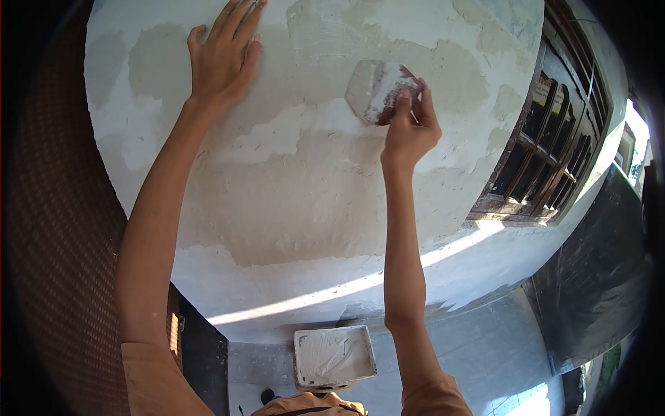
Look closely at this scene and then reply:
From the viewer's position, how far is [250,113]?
27.3 centimetres

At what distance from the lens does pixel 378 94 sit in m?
0.263

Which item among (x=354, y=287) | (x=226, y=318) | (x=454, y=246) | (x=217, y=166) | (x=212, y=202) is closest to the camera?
(x=217, y=166)

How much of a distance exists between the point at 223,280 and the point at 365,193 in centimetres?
50.6

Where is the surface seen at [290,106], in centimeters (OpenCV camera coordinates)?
(-6.0, -15.4, 27.7)

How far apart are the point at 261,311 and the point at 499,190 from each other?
100.0 cm

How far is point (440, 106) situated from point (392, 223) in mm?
219

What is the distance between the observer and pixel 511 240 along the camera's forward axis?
2.279ft

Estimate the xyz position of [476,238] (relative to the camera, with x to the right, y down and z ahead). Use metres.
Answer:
(0.491, 0.087, 0.600)

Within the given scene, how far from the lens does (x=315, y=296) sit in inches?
28.49

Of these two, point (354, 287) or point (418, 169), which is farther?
point (354, 287)

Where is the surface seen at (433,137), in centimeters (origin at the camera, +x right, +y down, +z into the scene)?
(13.5, -10.0, 24.7)

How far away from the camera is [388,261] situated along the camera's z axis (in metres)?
0.312

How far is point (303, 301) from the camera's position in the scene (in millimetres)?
743

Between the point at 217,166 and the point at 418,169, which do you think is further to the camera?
the point at 418,169

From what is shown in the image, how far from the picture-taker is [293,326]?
3.249 feet

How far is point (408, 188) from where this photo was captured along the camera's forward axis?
0.266 m

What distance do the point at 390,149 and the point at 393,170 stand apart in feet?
0.092

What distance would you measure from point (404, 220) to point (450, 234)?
1.227 feet

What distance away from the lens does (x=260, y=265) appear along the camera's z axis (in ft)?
1.792

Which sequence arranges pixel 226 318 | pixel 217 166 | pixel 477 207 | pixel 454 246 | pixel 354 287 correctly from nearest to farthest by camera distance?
pixel 217 166, pixel 477 207, pixel 454 246, pixel 354 287, pixel 226 318

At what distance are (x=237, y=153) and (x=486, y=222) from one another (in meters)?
0.741

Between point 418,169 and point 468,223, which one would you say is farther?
point 468,223
